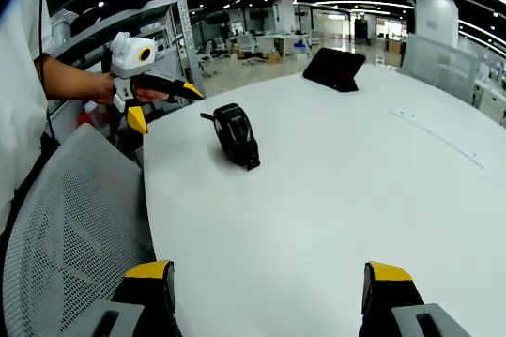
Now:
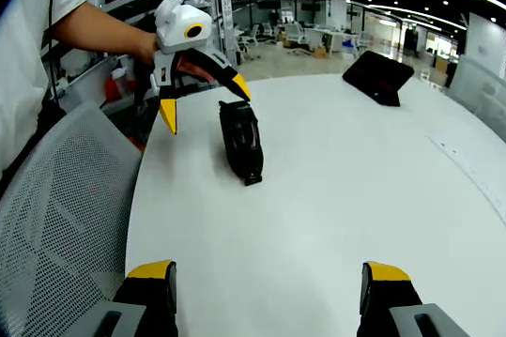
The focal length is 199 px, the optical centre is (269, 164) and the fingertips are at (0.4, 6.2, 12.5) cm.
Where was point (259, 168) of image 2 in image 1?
[256, 155]
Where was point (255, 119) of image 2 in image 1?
[245, 116]
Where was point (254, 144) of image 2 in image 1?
[249, 135]
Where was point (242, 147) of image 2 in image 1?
[240, 139]
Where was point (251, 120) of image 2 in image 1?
[243, 116]
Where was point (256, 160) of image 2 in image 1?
[252, 149]
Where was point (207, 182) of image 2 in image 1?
[212, 175]
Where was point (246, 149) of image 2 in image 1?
[243, 141]
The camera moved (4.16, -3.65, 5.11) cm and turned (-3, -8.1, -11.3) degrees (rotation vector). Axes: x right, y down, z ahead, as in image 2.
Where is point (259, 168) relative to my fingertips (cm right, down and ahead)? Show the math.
Same point in image 1: (256, 155)
Lens distortion: small
Corrected for the turn = (256, 155) rotated by (3, 8.1, 11.3) degrees = (287, 145)
Disparity in x = 287 − 259 = 28 px
Pixels from centre = 287 − 269 = 18 px
Depth = (focal length × move right − pixels from centre × move ahead) ÷ disparity = (199 × 4.16 − 18 × 5.11) ÷ 28 = (827.84 − 91.98) ÷ 28 = 735.86 ÷ 28 = 26.3 cm
Right of the camera = (x − centre x) × depth ÷ focal length = (259 − 269) × 26.3 ÷ 199 = -1.3 cm
Down from the camera = (y − centre y) × depth ÷ focal length = (168 − 164) × 26.3 ÷ 199 = 0.5 cm
From the fingertips = (right, down, depth) − fingertips = (-1.3, 0.5, 26.3) − (0.4, 6.2, 12.5) = (-1.7, -5.7, 13.8) cm
Between the fingers? no
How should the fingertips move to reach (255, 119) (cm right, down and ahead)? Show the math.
Same point in image 1: (245, 116)
Lens distortion: small
Corrected for the turn = (245, 116) rotated by (3, 8.1, 11.3) degrees = (284, 104)
Disparity in x = 284 − 255 = 29 px
Pixels from centre = 284 − 269 = 15 px
Depth = (focal length × move right − pixels from centre × move ahead) ÷ disparity = (199 × 4.16 − 15 × 5.11) ÷ 29 = (827.84 − 76.65) ÷ 29 = 751.19 ÷ 29 = 25.9 cm
Right of the camera = (x − centre x) × depth ÷ focal length = (255 − 269) × 25.9 ÷ 199 = -1.8 cm
Down from the camera = (y − centre y) × depth ÷ focal length = (119 − 164) × 25.9 ÷ 199 = -5.9 cm
From the fingertips = (right, down, depth) − fingertips = (-1.8, -5.9, 25.9) − (0.4, 6.2, 12.5) = (-2.2, -12.1, 13.4) cm
Between the fingers? no
